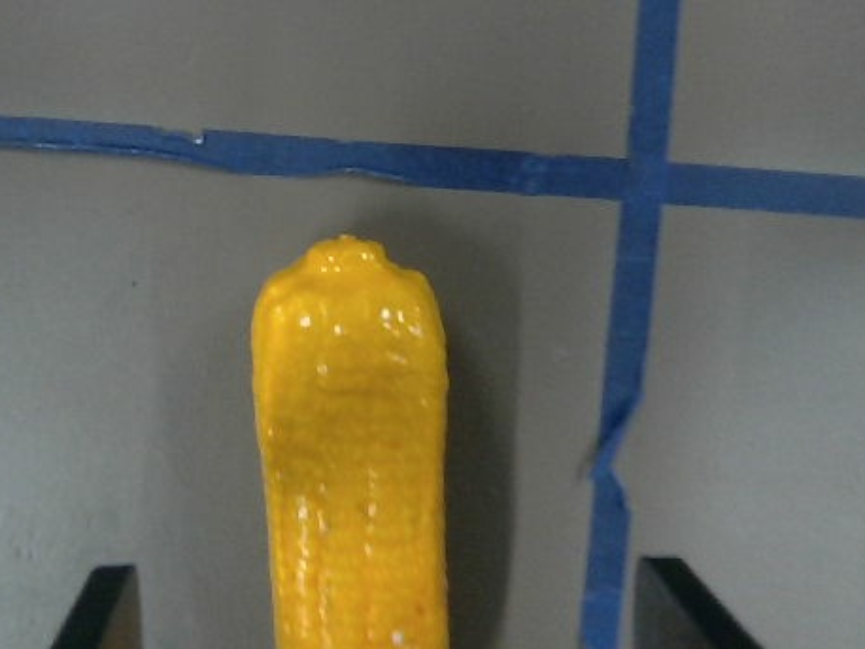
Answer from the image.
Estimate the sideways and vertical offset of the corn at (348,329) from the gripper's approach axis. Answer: left by 0.6 cm and up by 4.6 cm
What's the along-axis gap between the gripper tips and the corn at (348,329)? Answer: 1.7 cm
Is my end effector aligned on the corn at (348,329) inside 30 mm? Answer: nope
